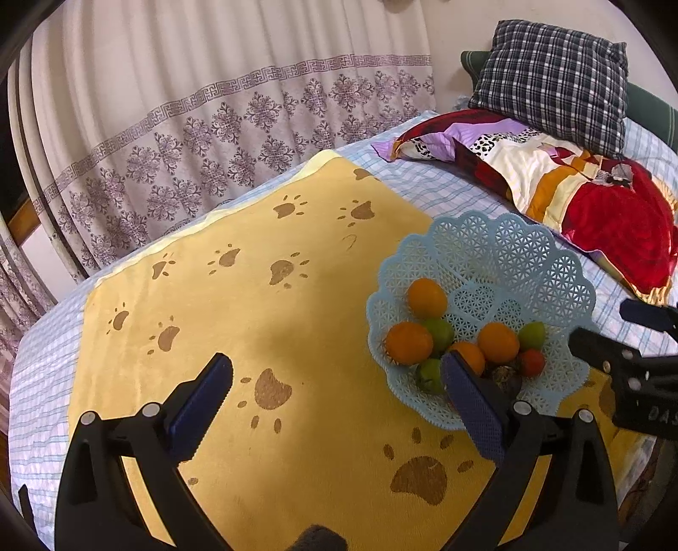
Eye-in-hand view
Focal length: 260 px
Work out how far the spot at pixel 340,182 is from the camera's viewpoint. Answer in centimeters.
46.1

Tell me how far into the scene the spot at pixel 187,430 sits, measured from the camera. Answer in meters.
0.066

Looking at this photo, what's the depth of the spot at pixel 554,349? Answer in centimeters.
16.8

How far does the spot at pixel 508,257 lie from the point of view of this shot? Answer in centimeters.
23.3

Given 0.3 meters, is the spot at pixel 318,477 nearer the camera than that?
Yes

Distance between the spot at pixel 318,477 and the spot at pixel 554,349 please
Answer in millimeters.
231

